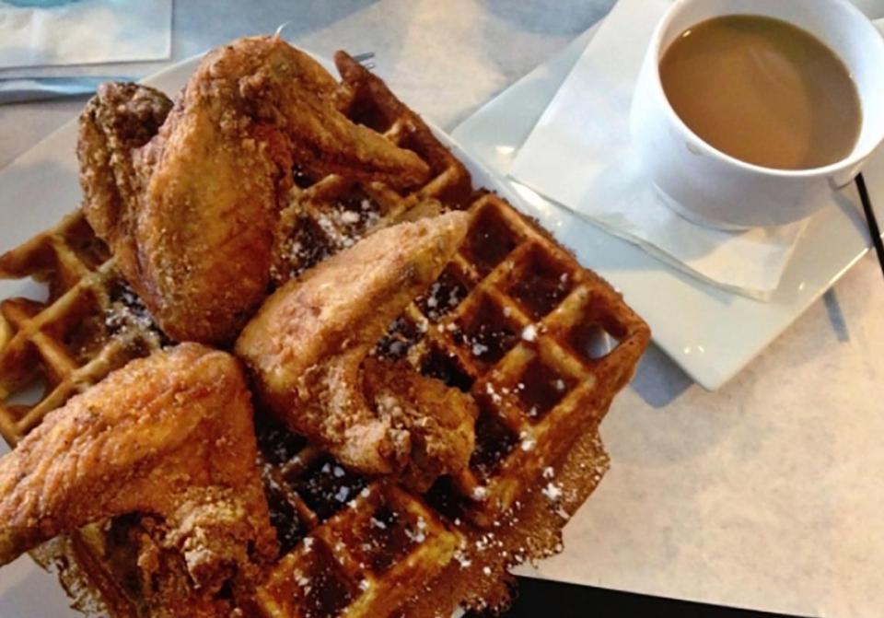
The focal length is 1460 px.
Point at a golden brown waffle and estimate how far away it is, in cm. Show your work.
Position in the image: (520, 349)
Endpoints: (509, 205), (512, 504)
Size in pixels = sqrt((512 - 509)^2 + (504 - 205)^2) = 299 px
Real size: about 10.8 cm
Distance = focal length * real size / size in pixels = 1460 * 10.8 / 299 = 52.7 cm
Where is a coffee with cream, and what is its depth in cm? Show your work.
Position in the image: (762, 92)
Endpoints: (667, 52), (858, 133)
Size in pixels = sqrt((858 - 667)^2 + (133 - 52)^2) = 207 px
Real size: about 8.1 cm
Distance = focal length * real size / size in pixels = 1460 * 8.1 / 207 = 57.1 cm
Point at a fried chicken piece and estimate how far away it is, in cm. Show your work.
Position in the image: (219, 178)
Endpoints: (120, 266), (332, 78)
Size in pixels = sqrt((332 - 120)^2 + (266 - 78)^2) = 283 px
Real size: about 9.4 cm
Distance = focal length * real size / size in pixels = 1460 * 9.4 / 283 = 48.5 cm
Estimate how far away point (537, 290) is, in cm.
55.5
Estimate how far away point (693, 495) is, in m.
0.59
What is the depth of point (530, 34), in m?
0.68
